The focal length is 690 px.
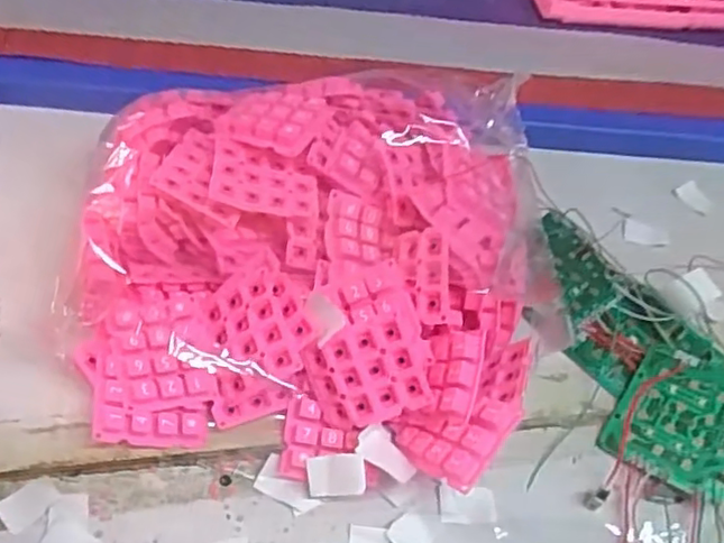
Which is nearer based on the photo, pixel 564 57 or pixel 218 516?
pixel 218 516

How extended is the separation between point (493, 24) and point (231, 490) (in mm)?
447

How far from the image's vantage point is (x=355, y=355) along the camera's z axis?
35.7 cm

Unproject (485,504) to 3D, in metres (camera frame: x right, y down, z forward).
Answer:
(0.065, 0.125, 0.370)

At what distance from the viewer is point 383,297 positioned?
35.7 centimetres

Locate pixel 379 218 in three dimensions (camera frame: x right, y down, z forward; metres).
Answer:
(0.008, -0.029, 0.401)

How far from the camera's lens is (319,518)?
1.145ft

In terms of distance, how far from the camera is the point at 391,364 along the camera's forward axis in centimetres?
35.3

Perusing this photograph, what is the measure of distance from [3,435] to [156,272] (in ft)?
0.40

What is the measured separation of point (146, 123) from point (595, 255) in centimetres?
29.2

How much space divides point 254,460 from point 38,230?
0.20 meters

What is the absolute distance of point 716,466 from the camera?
0.39 m

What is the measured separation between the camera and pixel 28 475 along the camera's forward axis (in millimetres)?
330

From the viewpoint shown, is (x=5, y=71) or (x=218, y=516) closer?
(x=218, y=516)

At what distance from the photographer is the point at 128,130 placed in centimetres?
39.1

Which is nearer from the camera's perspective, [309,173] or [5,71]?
[309,173]

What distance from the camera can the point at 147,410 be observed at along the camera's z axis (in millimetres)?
340

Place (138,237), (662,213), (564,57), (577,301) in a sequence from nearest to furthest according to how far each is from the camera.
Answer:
(138,237), (577,301), (662,213), (564,57)

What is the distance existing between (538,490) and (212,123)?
275 mm

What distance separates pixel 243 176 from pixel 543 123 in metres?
0.26

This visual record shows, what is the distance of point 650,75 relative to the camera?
0.59m

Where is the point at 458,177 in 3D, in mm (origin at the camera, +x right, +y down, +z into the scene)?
(50, -49, 388)

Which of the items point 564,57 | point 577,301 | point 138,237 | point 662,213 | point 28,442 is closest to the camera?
point 28,442
